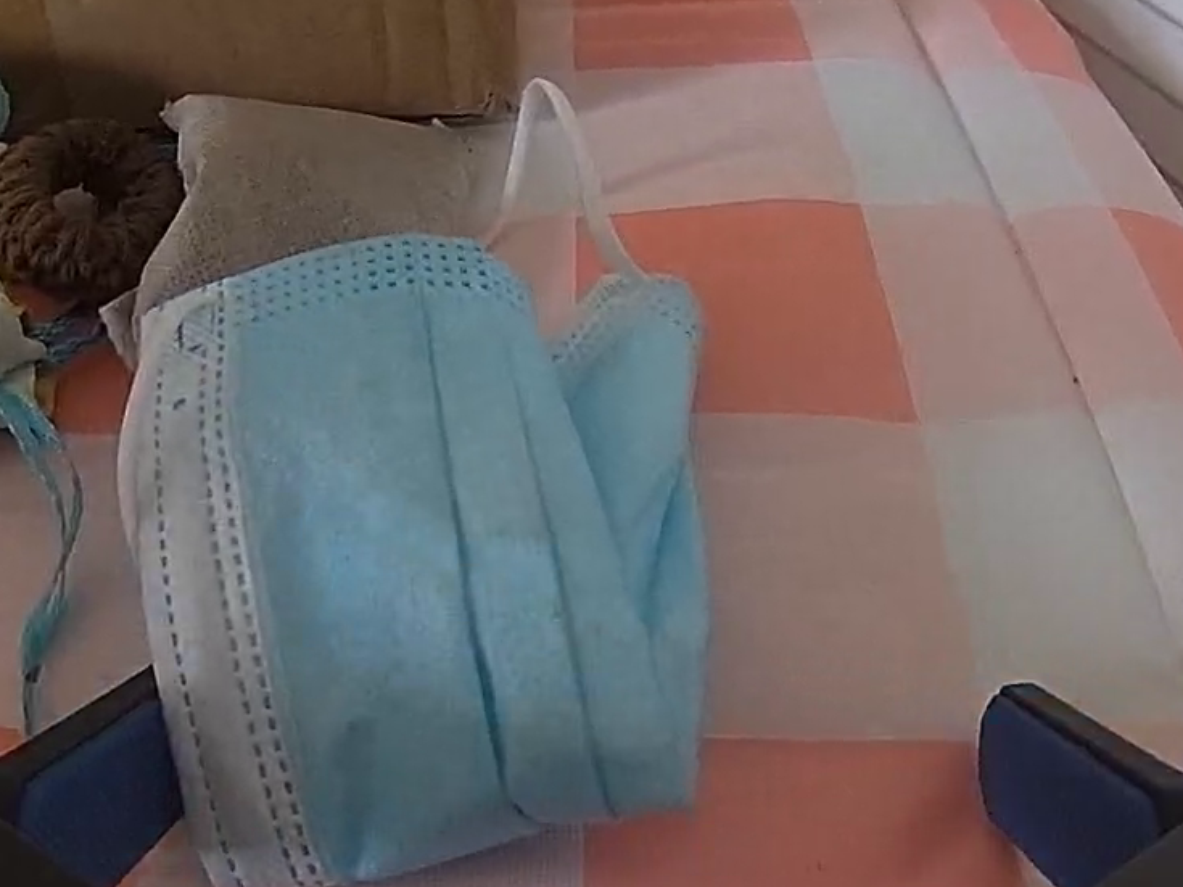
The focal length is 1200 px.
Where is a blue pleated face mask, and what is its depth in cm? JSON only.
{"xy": [409, 525], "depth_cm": 13.6}
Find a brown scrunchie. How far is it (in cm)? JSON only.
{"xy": [78, 197], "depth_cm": 20.9}
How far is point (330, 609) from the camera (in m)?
0.128
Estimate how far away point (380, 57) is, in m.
0.234
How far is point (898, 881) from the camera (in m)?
0.134
